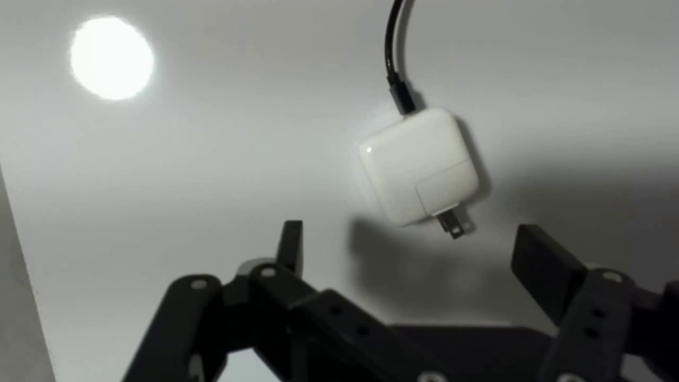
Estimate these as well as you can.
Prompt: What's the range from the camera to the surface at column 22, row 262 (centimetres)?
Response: 21 centimetres

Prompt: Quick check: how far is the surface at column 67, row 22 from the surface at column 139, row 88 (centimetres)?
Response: 4 centimetres

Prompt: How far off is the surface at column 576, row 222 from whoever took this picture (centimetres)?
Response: 21 centimetres

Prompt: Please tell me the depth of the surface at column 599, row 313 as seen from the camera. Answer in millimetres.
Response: 92 millimetres

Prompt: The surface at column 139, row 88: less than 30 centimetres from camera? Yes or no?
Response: yes

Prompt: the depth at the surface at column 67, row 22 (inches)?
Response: 7 inches

